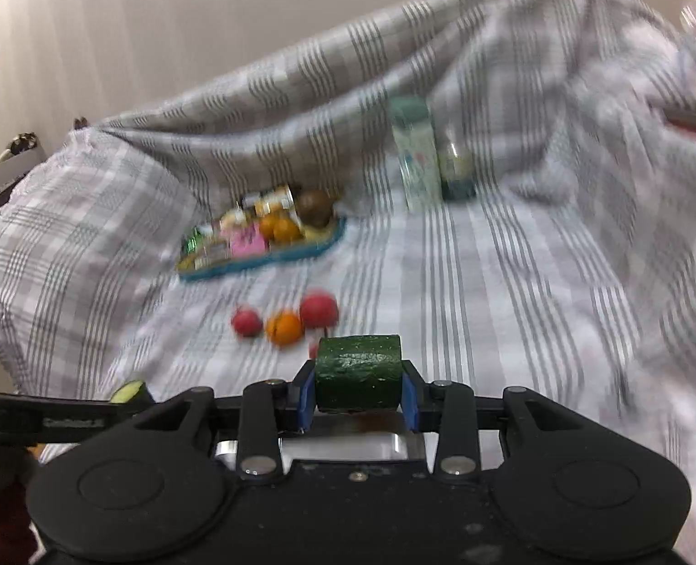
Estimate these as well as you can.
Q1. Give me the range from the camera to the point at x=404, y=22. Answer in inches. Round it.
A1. 17

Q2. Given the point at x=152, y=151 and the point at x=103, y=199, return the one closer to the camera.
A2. point at x=103, y=199

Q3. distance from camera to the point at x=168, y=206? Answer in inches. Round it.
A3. 24

